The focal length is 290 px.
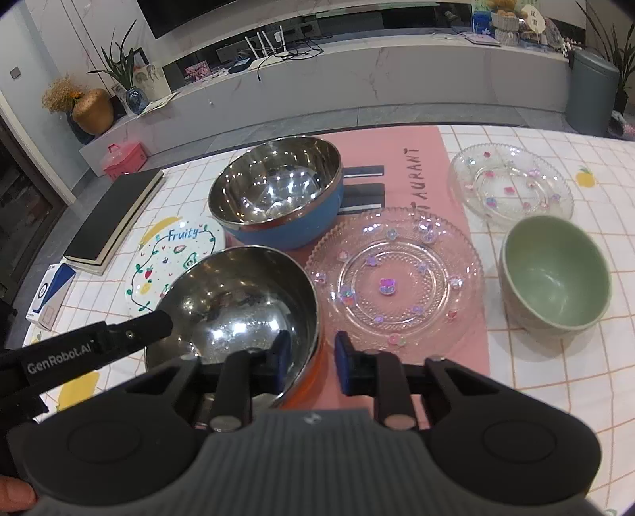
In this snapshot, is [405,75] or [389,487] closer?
[389,487]

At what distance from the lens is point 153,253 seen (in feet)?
1.14

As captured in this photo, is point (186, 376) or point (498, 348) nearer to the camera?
point (186, 376)

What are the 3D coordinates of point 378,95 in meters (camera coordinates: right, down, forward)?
(0.303, -0.804, 1.204)

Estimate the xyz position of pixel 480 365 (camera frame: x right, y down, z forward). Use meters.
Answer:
(0.122, 0.072, 0.185)

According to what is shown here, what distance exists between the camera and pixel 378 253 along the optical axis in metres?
0.27

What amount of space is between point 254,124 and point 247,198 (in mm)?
1350

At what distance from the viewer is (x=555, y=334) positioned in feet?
0.47

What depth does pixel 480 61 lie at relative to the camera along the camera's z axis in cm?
92.6

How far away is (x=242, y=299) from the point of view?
20.3 centimetres

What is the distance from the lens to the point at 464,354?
19.4 cm

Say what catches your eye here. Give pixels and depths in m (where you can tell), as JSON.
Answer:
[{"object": "green bowl", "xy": [556, 278], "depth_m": 0.187}, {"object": "blue steel bowl", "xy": [278, 187], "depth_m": 0.291}, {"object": "smaller glass plate", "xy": [512, 187]}, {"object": "large glass plate", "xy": [397, 278]}, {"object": "grey bin", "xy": [591, 91]}]

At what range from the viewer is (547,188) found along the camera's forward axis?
0.835 feet

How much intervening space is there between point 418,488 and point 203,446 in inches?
1.56

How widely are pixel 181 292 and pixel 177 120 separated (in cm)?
165.3

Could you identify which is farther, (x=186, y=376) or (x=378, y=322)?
(x=378, y=322)

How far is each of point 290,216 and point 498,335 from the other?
0.615 ft

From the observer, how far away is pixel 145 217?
0.42 meters
